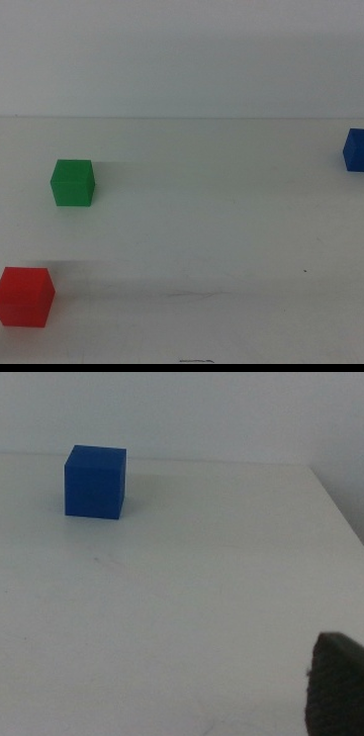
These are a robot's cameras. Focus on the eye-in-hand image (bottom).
To pick up the blue cube at <95, 481>, how wide is it across (centimetres)?
Answer:
5.3
How far is the blue cube at <95, 481> from where the picture was taken (centimetres)?
Answer:
49.0
